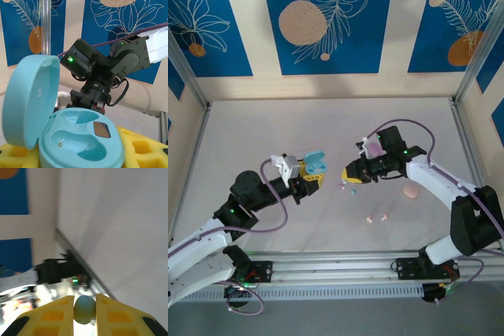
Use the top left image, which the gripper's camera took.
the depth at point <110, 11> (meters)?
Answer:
Roughly 0.656 m from the viewpoint.
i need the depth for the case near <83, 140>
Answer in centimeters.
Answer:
Depth: 6.7 cm.
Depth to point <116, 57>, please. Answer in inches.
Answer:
About 10.4 in.
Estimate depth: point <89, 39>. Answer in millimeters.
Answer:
746 mm.
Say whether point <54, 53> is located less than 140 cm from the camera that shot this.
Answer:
Yes.
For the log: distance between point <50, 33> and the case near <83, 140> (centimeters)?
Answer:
Straight line: 86.6 cm.
